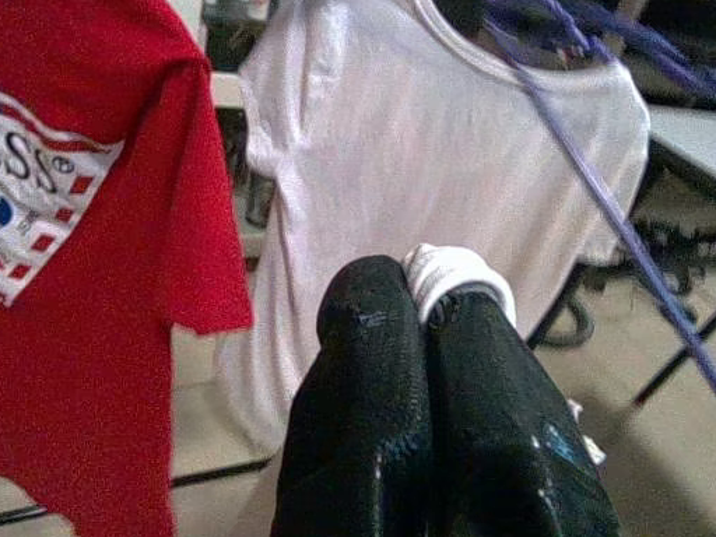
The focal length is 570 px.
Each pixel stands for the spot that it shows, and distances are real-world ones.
A straight line from pixel [178, 108] to pixel [625, 139] would be 392 mm long.
In this photo, of pixel [625, 139] and pixel [367, 402], the one closer to the camera is pixel [367, 402].
Out of pixel [414, 269] and pixel [178, 108], closest to the camera is pixel [414, 269].
In camera coordinates, pixel [167, 98] has a depth of 340 mm.
In this image, the depth of pixel [427, 37] is roughly 513 mm.
